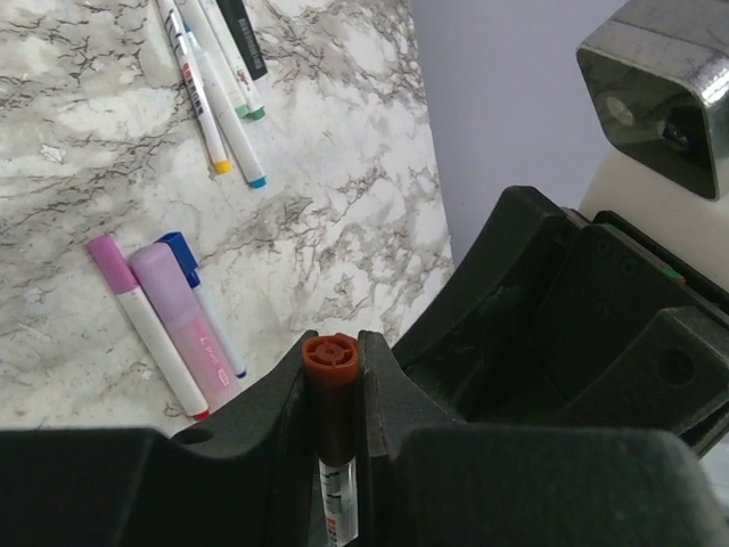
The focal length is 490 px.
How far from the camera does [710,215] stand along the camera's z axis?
12.6cm

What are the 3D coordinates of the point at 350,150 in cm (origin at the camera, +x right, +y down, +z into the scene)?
(-1.4, -11.6, 47.2)

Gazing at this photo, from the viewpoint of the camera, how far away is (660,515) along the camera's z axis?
0.099ft

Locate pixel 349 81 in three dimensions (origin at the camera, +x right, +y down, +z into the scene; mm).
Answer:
(-15, -184, 474)

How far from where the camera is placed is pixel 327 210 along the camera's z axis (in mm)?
435

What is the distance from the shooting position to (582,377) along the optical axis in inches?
5.88

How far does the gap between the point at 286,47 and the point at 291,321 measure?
21.9 cm

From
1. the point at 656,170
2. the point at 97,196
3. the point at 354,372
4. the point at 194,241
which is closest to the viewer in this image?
the point at 354,372

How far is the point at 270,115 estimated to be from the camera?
37.5cm

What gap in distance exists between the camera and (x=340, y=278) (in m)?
0.448

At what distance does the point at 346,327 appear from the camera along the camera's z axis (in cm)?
45.5

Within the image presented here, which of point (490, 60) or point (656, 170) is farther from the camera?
point (490, 60)

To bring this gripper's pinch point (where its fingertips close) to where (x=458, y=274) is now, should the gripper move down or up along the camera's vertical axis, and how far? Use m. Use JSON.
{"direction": "up", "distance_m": 0.020}

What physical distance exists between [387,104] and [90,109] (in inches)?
13.77

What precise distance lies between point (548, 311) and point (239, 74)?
0.872 feet

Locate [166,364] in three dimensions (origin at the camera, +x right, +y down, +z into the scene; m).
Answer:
(-0.112, 0.051, 0.278)

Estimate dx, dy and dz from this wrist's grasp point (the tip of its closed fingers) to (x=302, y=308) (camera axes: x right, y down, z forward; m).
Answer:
(-0.043, 0.008, 0.250)

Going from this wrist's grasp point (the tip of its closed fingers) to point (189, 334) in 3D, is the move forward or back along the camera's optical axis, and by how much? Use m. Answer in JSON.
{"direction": "forward", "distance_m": 0.134}

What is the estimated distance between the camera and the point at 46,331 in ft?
0.752

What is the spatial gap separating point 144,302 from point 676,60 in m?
0.251

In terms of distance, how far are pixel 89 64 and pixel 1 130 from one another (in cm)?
6.0

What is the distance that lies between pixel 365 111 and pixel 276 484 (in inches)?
18.64

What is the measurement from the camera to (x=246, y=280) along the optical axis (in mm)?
345

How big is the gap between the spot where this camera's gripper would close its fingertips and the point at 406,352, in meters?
0.025

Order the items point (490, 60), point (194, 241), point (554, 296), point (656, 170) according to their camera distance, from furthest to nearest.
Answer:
point (490, 60), point (194, 241), point (554, 296), point (656, 170)

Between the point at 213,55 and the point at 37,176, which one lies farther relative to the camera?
the point at 213,55

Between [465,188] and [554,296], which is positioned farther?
[465,188]
